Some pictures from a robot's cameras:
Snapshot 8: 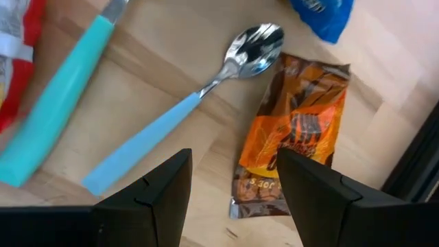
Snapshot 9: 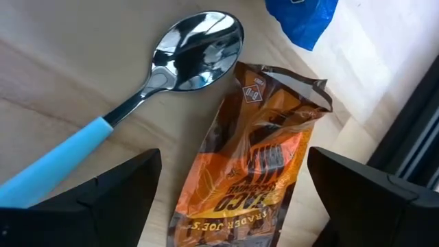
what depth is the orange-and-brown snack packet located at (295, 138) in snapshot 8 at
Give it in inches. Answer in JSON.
{"result_in": 6.0}
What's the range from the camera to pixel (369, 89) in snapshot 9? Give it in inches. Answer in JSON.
{"result_in": 6.1}
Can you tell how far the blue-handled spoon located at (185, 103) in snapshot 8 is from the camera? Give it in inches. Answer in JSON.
{"result_in": 5.9}
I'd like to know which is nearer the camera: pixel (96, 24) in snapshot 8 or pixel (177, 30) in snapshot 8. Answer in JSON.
{"result": "pixel (96, 24) in snapshot 8"}
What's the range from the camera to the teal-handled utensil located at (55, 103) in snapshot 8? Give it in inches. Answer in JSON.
{"result_in": 4.9}
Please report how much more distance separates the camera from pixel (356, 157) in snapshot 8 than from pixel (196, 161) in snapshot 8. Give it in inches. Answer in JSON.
{"result_in": 1.0}
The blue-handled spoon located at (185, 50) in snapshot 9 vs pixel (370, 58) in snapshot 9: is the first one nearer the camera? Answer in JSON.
{"result": true}
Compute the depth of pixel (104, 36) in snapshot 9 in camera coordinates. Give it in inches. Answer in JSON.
{"result_in": 3.3}
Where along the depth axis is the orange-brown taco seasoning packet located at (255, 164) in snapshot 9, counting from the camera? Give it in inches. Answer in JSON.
{"result_in": 4.1}
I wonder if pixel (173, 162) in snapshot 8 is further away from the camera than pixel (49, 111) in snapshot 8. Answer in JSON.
{"result": false}
